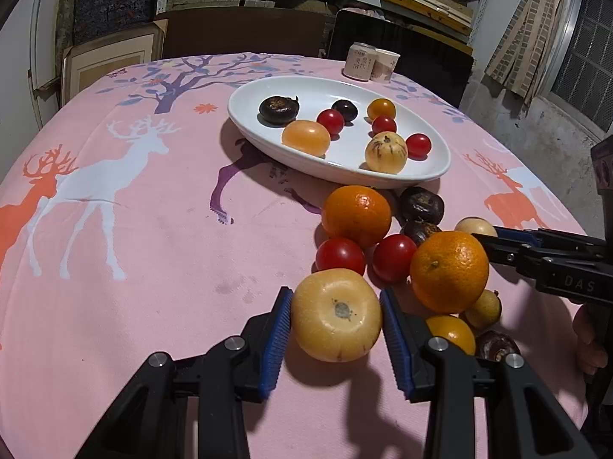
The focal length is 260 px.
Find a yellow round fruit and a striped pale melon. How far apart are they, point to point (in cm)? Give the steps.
Yellow round fruit: pixel (336, 314), depth ≈ 10.3 cm
Striped pale melon: pixel (385, 153), depth ≈ 21.9 cm
Difference in the image plane ≈ 11.0 cm
Depth difference = 21.9 − 10.3 = 11.6 cm
Total distance = √(difference in the image plane² + depth difference²) = √(11.0² + 11.6²) = 16.0 cm
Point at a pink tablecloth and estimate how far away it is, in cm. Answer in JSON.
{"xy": [147, 248], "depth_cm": 13.9}
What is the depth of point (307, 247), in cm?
17.5
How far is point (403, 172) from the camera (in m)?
0.262
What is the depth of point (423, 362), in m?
0.070
